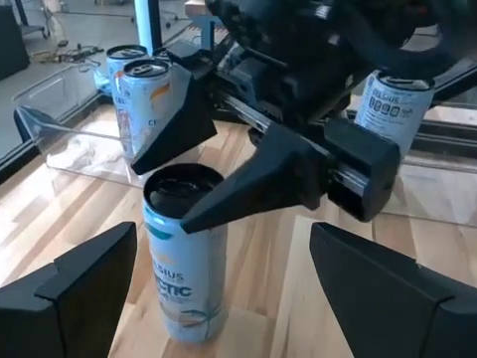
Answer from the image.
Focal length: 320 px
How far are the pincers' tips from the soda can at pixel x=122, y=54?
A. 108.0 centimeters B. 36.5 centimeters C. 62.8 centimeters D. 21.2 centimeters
B. 36.5 centimeters
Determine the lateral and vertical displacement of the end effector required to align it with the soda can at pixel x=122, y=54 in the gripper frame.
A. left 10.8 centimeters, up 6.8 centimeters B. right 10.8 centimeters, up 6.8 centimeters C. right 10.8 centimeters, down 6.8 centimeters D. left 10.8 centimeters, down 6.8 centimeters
A. left 10.8 centimeters, up 6.8 centimeters
